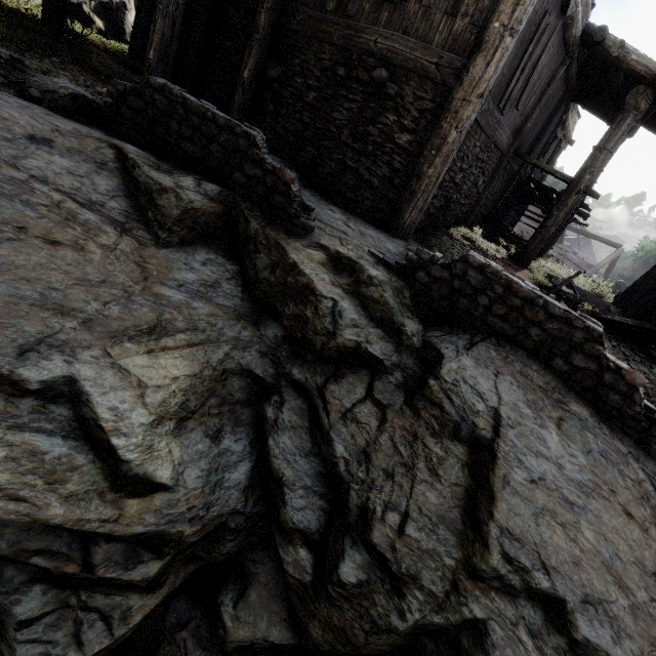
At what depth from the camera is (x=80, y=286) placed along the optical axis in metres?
3.01

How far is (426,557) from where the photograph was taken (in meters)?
3.09

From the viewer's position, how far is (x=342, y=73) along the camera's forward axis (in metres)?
6.43

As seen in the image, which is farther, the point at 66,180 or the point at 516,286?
the point at 516,286

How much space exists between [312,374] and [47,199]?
3.27 m

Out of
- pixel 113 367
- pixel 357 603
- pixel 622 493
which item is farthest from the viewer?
pixel 622 493

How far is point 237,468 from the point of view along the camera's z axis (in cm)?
376

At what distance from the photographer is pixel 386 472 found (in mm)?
3609

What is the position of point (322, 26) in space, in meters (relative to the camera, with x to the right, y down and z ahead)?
(-0.11, -6.04, 6.56)

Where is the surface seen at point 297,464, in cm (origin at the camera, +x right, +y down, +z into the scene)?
(-36, 161, 386)

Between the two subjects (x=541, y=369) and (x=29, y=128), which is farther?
(x=541, y=369)

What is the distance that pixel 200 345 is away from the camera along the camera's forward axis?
361 centimetres

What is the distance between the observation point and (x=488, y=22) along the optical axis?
16.7 ft

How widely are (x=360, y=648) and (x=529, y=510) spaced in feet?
7.36

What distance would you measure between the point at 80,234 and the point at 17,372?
146cm

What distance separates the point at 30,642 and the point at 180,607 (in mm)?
1559

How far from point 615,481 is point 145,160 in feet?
21.2

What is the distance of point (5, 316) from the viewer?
2525 mm

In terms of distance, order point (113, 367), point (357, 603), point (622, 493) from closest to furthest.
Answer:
point (113, 367) → point (357, 603) → point (622, 493)

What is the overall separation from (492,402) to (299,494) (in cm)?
243

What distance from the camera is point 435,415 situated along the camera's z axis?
3.82 metres

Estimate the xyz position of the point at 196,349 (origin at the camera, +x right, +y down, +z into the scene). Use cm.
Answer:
(-143, 23, 355)

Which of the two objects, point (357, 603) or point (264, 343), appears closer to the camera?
point (357, 603)
